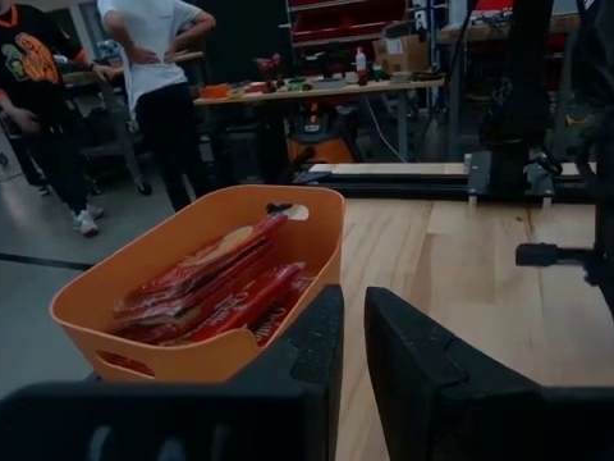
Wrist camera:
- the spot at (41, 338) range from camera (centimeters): 199.1
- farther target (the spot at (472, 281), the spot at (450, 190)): spot at (450, 190)
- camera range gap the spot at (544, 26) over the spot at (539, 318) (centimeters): 9.4
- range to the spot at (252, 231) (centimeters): 44.4
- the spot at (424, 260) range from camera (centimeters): 54.5
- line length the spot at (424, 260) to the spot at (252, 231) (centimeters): 23.9
